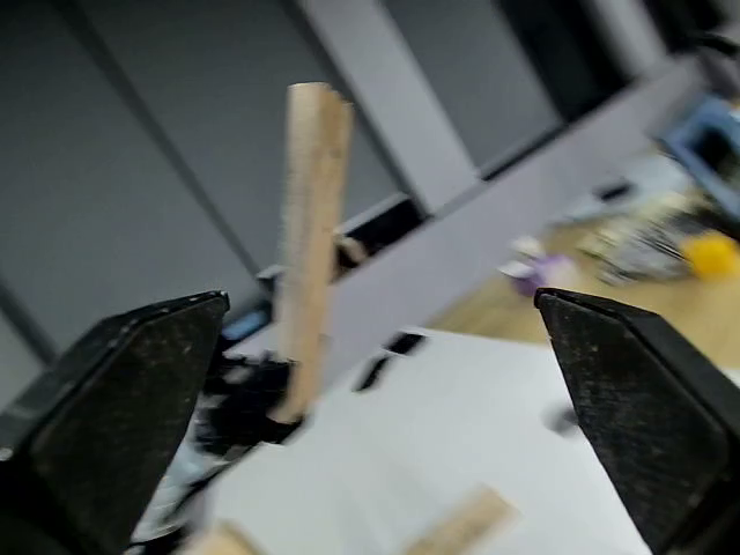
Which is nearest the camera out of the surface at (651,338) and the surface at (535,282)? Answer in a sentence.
That's the surface at (651,338).
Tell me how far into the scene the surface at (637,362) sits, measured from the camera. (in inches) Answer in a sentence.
Its depth is about 2.5 in.
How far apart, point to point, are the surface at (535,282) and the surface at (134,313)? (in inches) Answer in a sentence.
My estimate is 35.8 in.
